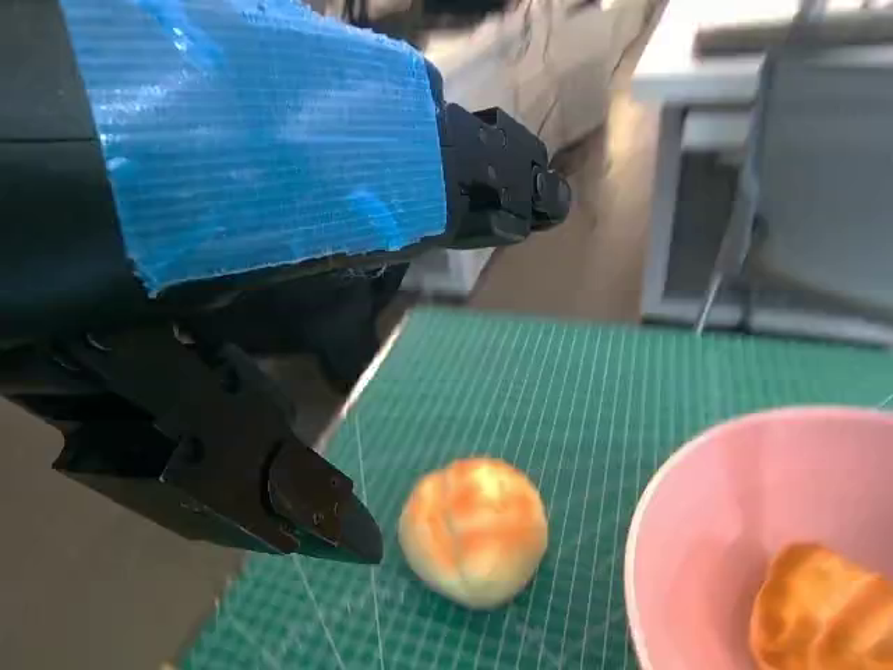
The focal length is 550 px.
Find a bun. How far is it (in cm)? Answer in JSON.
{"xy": [473, 529], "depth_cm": 27.0}
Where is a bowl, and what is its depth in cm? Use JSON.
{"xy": [698, 529], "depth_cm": 24.1}
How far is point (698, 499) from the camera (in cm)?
23.7
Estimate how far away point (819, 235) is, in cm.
87.2
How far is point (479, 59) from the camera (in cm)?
154.7
